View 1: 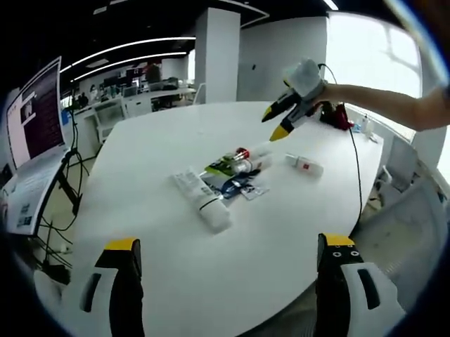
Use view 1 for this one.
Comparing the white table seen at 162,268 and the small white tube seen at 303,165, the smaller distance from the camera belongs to the white table.
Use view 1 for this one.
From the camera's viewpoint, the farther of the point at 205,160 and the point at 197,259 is the point at 205,160.
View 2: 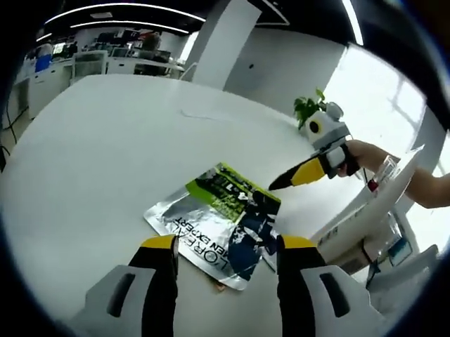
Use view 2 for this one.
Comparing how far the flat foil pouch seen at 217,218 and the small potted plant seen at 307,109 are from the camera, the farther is the small potted plant.
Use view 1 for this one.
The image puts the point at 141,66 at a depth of 3.336m.
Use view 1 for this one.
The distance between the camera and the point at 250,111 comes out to 0.928m.
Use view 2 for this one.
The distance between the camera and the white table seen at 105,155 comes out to 0.154m.
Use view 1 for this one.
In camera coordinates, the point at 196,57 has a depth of 2.432m.
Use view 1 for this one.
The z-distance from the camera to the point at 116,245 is 0.072m.
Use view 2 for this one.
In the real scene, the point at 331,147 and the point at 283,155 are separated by 0.218m, point to point.
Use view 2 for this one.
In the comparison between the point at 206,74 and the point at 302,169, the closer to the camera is the point at 302,169.
